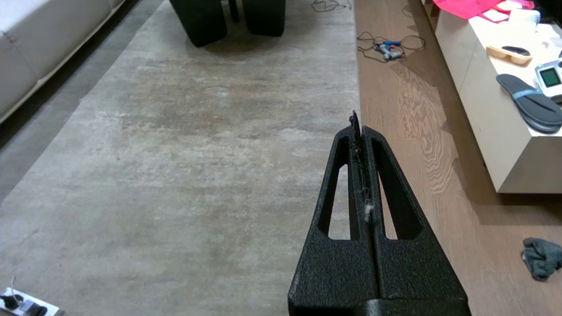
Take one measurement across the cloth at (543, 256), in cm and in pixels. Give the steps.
Real size ≈ 13.7 cm
Edges: (541, 281), (546, 240)
Size in pixels = √((546 - 541)² + (281 - 240)²) = 41 px
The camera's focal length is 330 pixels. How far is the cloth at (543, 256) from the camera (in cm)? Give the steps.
Distance from the camera = focal length × real size / size in pixels = 330 × 13.7 / 41 = 110.3 cm
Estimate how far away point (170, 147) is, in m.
1.484
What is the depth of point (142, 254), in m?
1.155
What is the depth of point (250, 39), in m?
2.084
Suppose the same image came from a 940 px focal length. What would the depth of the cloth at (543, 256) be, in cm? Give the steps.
Distance from the camera = focal length × real size / size in pixels = 940 × 13.7 / 41 = 314.1 cm
